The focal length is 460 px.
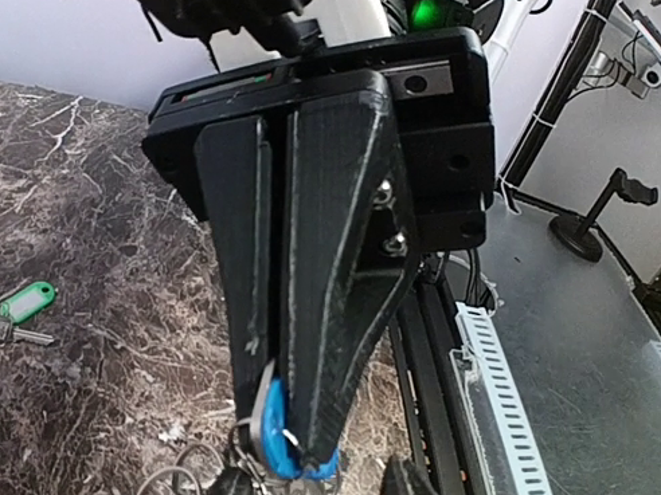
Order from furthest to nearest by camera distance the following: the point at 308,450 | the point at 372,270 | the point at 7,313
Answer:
the point at 7,313 > the point at 372,270 > the point at 308,450

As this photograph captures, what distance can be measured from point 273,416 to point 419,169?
8.0cm

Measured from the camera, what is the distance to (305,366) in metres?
0.089

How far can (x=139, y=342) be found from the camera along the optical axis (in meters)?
0.308

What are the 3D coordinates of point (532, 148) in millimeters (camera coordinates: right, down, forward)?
(347, -168, 727)

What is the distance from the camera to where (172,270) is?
377 mm

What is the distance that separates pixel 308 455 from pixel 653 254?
1.473 meters

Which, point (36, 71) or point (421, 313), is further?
point (36, 71)

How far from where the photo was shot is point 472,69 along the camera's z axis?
0.357 feet

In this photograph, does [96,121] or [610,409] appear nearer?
[610,409]

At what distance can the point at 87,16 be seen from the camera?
1.848ft

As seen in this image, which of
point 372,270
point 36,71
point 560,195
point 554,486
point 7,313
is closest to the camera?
point 372,270

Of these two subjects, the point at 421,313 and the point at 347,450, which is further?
the point at 421,313

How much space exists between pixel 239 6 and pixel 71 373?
27.5 centimetres

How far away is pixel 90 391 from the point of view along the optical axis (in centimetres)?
26.3

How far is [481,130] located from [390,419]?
0.885 feet

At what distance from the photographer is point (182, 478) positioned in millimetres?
243

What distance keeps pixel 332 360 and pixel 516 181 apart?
0.765 m

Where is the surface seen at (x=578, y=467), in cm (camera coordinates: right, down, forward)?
(22.4, 19.7, 34.2)

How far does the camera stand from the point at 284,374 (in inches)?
3.50

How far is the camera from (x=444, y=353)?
1.350 ft

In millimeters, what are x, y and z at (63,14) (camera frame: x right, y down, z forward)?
(-401, -355, 555)

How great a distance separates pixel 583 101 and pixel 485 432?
806 mm
